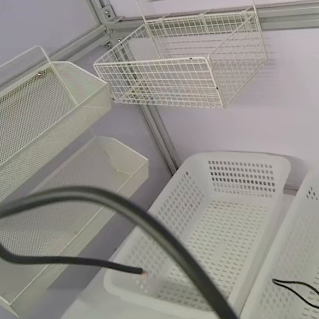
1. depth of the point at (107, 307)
79.4 cm
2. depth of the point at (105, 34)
85.3 cm
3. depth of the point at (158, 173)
104.2 cm
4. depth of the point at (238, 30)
61.8 cm
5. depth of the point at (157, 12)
75.6 cm
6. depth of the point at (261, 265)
60.4 cm
